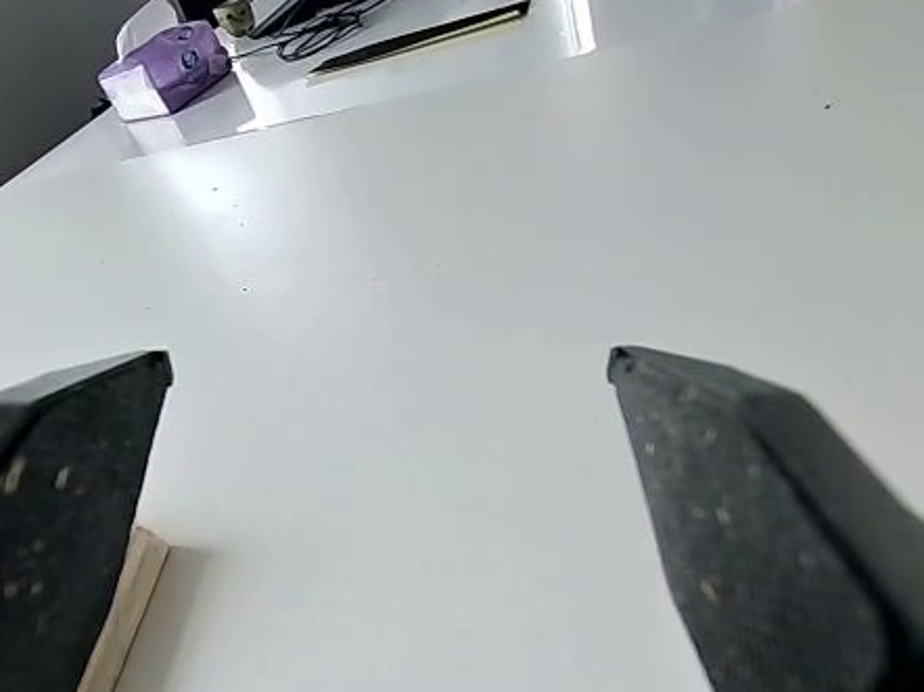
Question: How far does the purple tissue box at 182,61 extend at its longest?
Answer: I'd say 5.6 inches.

